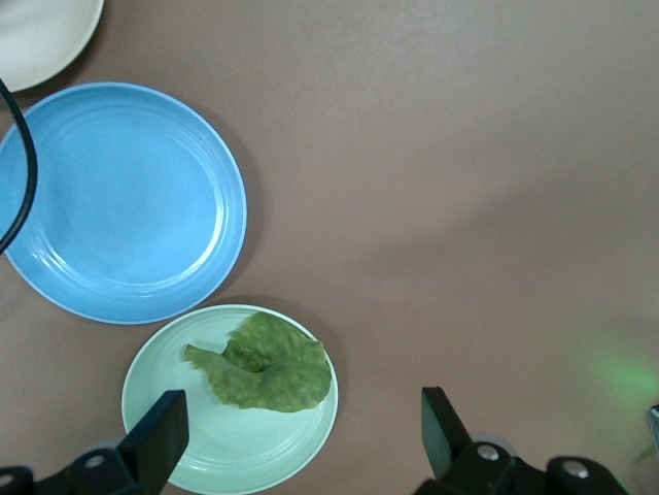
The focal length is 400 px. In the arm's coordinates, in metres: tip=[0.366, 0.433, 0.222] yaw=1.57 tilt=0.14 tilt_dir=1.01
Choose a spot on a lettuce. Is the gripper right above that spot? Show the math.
Lettuce: pixel (270, 373)
Where the gripper would land: (289, 267)
Error right in the picture: about -0.022 m
Error up in the picture: about -0.101 m
Picture right, in the arm's axes = (cos(yaw), sin(yaw)) = (cos(1.57), sin(1.57)) = (0.001, 1.000)
Picture up, in the arm's axes = (-sin(yaw), cos(yaw)) = (-1.000, 0.001)
Move = error right * picture right + error up * picture up = -0.022 * (0.001, 1.000) + (-0.101) * (-1.000, 0.001) = (0.101, -0.022) m
Target = tip + move = (0.366, 0.433) + (0.101, -0.022) = (0.467, 0.411) m
Distance to move = sqrt(0.101^2 + (-0.022)^2) = 0.103 m
Lined up (within 0.02 m)? 0.103 >= 0.02, so no
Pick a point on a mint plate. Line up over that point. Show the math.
Mint plate: pixel (217, 454)
Where the gripper would land: (289, 267)
Error right in the picture: about -0.079 m
Error up in the picture: about -0.190 m
Picture right, in the arm's axes = (cos(yaw), sin(yaw)) = (cos(1.57), sin(1.57)) = (0.001, 1.000)
Picture up, in the arm's axes = (-sin(yaw), cos(yaw)) = (-1.000, 0.001)
Move = error right * picture right + error up * picture up = -0.079 * (0.001, 1.000) + (-0.190) * (-1.000, 0.001) = (0.190, -0.079) m
Target = tip + move = (0.366, 0.433) + (0.190, -0.079) = (0.556, 0.354) m
Distance to move = sqrt(0.190^2 + (-0.079)^2) = 0.206 m
Already lined up (within 0.02 m)? 0.206 >= 0.02, so no
